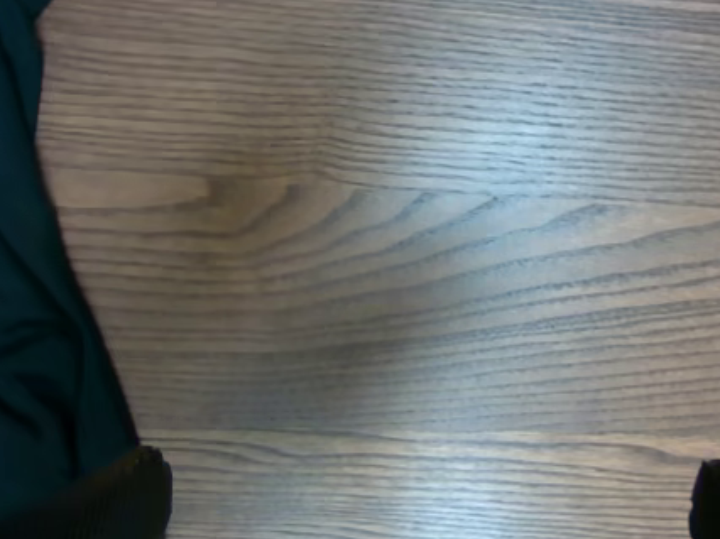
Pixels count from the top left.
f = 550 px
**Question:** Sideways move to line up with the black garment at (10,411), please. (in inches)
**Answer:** Left: 7.6 in.

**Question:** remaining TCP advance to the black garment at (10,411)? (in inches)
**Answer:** 5.0 in.

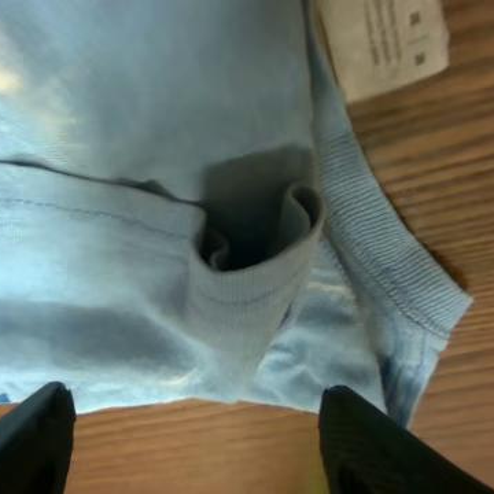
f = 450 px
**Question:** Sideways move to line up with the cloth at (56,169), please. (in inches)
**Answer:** Left: 1.3 in.

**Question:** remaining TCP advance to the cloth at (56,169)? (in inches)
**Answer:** 1.3 in.

